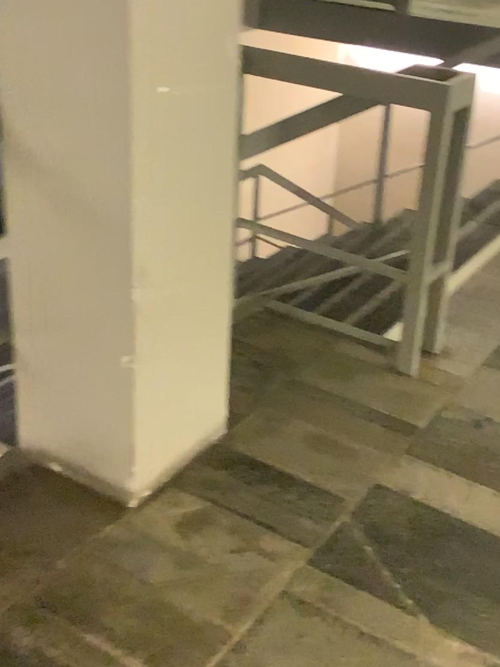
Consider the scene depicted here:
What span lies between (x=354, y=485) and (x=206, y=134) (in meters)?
0.94

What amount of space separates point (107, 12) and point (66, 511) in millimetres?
1155

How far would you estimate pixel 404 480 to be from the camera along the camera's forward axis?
2.45 meters

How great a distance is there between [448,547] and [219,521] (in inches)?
20.9

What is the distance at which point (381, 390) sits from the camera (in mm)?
2809

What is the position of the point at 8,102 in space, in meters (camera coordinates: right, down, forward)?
(-0.50, -0.47, 1.94)

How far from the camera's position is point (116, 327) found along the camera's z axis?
6.84 feet

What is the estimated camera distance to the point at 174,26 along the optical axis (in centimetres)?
196

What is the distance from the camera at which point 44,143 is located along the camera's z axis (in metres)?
1.94

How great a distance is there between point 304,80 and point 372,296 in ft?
3.68

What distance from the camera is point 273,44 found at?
268 centimetres

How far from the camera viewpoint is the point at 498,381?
9.51ft

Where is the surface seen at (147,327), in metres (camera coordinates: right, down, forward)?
(-0.23, -0.01, 2.21)

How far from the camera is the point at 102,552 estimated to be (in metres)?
2.18

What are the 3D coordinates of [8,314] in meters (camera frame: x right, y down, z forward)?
(-0.55, -0.04, 2.19)

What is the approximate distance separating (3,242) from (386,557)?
43.5 inches

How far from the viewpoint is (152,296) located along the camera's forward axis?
220cm

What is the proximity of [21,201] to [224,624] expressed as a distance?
967mm
